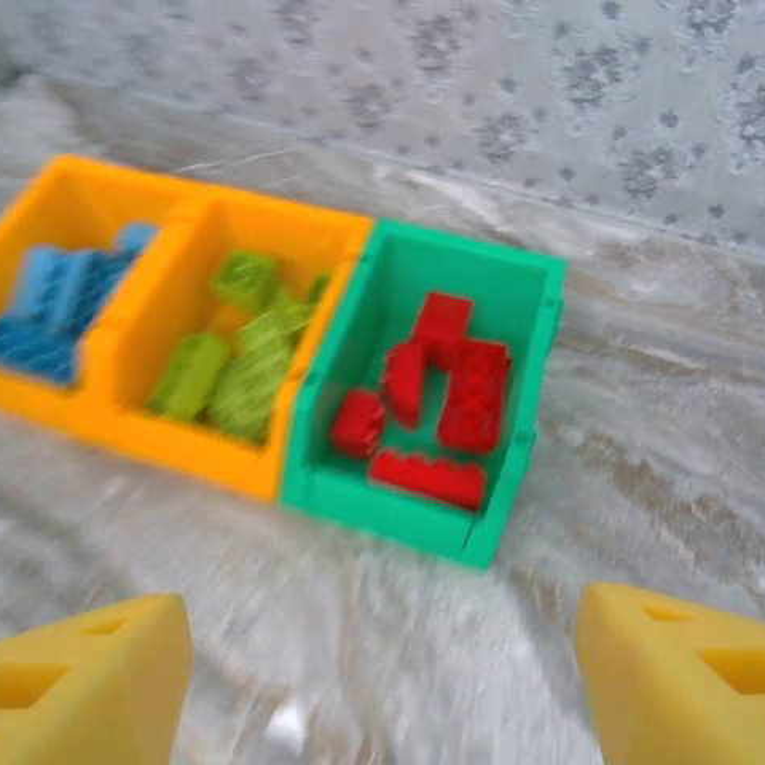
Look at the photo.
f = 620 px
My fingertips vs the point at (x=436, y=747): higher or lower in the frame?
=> Higher.
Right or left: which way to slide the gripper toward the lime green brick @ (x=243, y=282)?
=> Left.
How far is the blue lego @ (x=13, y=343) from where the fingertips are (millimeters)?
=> 385 millimeters.
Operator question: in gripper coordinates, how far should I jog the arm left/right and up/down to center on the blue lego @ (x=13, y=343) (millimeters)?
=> Left by 231 millimeters / down by 73 millimeters.
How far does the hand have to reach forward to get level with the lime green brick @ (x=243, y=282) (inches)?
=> 13.1 inches.
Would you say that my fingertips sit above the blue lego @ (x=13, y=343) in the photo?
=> No.
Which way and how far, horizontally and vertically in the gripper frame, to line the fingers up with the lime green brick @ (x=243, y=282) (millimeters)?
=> Left by 88 millimeters / down by 44 millimeters.
